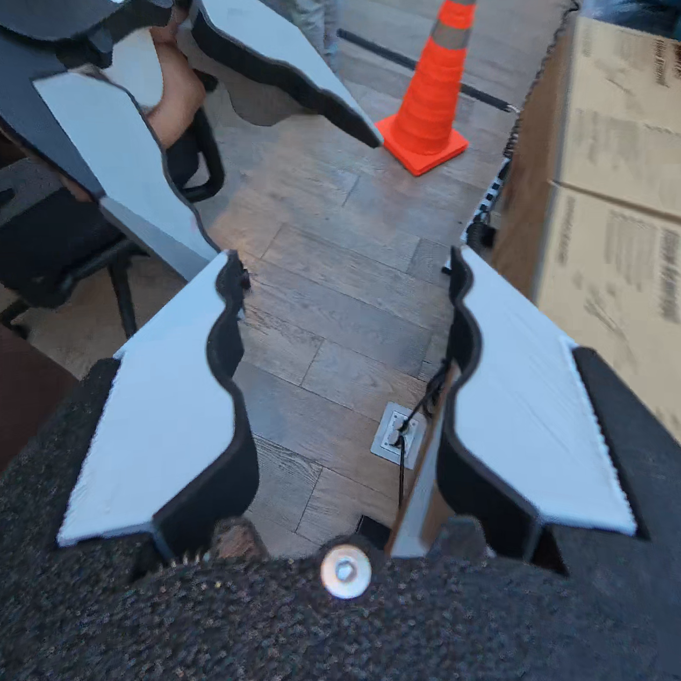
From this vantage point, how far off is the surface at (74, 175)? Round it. approximately 5 in
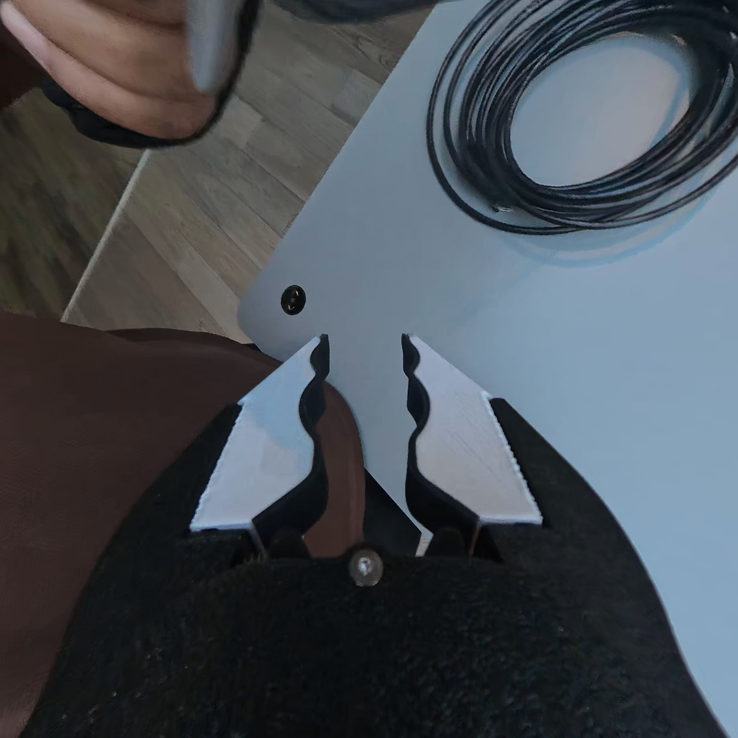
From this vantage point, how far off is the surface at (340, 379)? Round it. approximately 14 in
